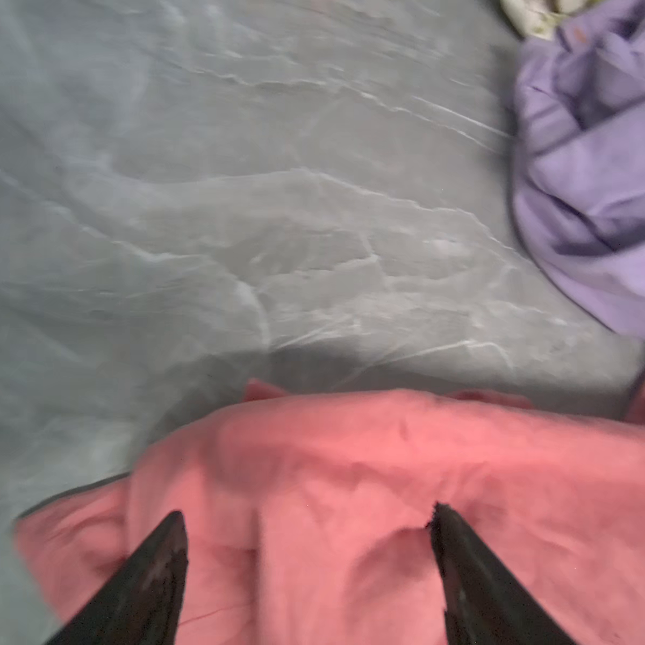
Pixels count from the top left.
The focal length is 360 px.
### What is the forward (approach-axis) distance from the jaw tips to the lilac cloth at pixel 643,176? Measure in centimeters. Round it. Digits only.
20

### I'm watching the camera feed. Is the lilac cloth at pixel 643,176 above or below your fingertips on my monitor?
above

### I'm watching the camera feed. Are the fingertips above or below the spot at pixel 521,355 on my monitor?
below

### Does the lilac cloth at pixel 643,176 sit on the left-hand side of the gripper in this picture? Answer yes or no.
no

